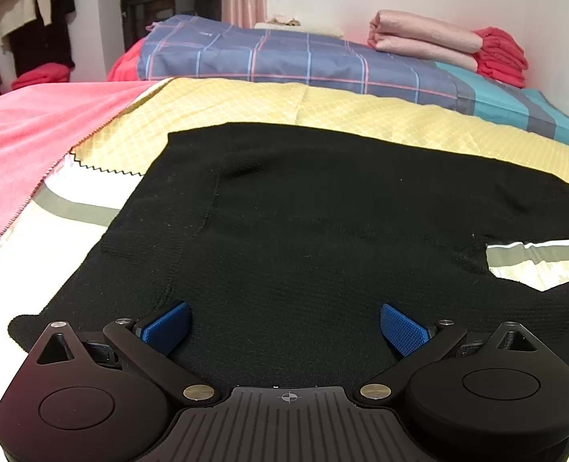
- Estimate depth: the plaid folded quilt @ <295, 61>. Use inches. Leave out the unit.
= 30.6
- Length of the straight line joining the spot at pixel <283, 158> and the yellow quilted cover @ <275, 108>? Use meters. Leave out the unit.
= 0.119
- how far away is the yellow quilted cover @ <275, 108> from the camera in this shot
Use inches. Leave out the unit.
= 13.5
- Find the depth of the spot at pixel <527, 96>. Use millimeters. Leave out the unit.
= 904
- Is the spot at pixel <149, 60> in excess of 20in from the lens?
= Yes.
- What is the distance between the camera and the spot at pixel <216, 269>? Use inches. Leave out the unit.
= 6.5
